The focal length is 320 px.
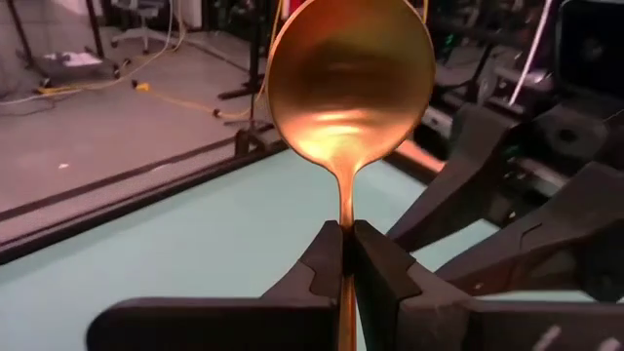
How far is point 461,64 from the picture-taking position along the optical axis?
4.089m

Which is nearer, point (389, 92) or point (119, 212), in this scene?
point (389, 92)

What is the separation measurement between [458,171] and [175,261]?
0.343 meters

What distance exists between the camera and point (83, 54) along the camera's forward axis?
10.374 feet

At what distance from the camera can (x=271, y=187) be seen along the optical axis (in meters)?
0.526

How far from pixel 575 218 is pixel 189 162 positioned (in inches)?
88.98

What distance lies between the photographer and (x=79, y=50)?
3270 mm

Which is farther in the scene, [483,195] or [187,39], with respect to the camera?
[187,39]

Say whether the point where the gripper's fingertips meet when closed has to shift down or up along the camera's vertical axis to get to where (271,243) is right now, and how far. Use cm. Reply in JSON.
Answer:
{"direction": "down", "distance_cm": 6.8}

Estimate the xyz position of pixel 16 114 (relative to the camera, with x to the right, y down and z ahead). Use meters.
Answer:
(-2.192, -0.470, 2.294)

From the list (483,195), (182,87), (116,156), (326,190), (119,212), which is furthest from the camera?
(182,87)

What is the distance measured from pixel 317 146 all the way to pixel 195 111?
2.970 metres

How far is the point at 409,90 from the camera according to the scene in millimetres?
109

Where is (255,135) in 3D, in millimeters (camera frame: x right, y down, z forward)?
(-112, -83, 602)

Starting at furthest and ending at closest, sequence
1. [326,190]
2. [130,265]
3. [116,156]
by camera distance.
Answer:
[116,156], [326,190], [130,265]

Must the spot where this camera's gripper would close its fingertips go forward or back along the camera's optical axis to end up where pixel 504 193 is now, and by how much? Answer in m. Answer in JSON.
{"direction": "forward", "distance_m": 0.051}

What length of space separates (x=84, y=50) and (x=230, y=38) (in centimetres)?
226.6

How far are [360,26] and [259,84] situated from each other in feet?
11.198

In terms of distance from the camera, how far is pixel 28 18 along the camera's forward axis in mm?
3569

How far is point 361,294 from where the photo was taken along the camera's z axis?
0.278 ft

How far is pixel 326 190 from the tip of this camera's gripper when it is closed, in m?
0.434

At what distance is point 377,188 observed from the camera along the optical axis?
565 millimetres

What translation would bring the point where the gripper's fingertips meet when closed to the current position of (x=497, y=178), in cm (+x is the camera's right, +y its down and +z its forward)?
(8.1, -1.9, 4.6)

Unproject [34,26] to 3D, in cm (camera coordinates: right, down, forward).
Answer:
(-310.7, -168.4, 347.0)

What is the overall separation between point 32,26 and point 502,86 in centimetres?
466.1

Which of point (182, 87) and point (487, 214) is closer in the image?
point (487, 214)

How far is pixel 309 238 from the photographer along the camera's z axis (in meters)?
0.445
